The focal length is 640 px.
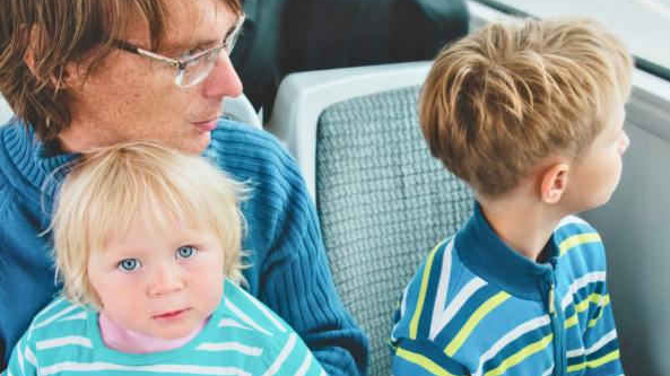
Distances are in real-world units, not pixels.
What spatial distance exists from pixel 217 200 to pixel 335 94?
1.71ft

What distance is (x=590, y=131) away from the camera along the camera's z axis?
0.91 metres

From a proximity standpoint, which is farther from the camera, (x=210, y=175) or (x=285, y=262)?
(x=285, y=262)

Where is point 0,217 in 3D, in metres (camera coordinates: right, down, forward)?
(-0.46, 0.04, 0.94)

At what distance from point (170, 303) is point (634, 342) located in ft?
3.47

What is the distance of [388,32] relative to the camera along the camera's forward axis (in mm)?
1555

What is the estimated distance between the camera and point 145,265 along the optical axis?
82 centimetres

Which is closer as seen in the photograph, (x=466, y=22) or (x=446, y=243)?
(x=446, y=243)

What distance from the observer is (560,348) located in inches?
39.1

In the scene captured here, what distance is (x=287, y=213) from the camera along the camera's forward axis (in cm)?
106

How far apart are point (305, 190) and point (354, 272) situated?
26cm

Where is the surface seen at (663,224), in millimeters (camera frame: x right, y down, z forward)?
(663, 73, 1242)

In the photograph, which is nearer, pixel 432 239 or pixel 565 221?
pixel 565 221

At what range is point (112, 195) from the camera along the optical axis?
2.63 ft

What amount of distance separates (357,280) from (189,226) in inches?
21.0

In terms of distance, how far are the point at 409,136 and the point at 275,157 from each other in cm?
37

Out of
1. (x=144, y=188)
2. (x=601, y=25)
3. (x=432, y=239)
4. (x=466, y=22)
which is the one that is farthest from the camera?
(x=466, y=22)

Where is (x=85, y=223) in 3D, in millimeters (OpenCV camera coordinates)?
(-300, 43, 814)

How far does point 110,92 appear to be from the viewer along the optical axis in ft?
2.88

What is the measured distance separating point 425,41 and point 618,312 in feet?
2.56

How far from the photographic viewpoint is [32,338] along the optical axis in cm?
90

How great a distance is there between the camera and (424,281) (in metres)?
1.02

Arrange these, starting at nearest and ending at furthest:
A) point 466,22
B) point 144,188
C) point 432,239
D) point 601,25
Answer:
1. point 144,188
2. point 601,25
3. point 432,239
4. point 466,22
